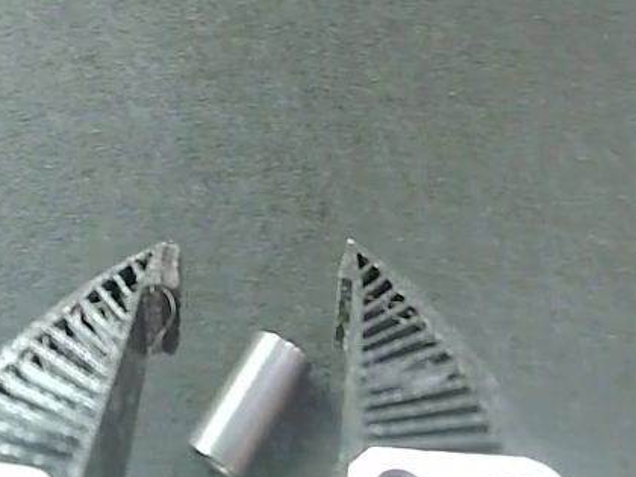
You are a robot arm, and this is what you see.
Along the viewing direction, how far away is the grey sleeve? Roughly is fine. Tell me briefly.
Answer: 6 in or so.
